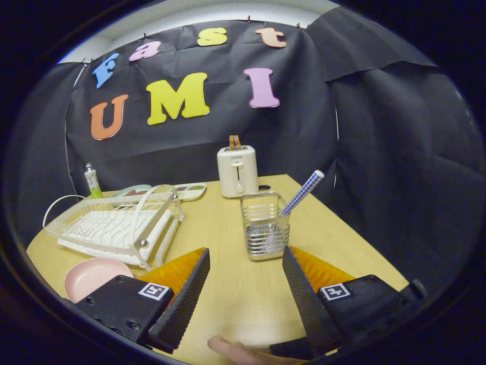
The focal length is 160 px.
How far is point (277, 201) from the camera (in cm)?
28.1
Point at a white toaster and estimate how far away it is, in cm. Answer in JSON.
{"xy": [236, 160], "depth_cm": 48.6}
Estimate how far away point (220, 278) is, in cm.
21.1
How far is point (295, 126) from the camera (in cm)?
82.1
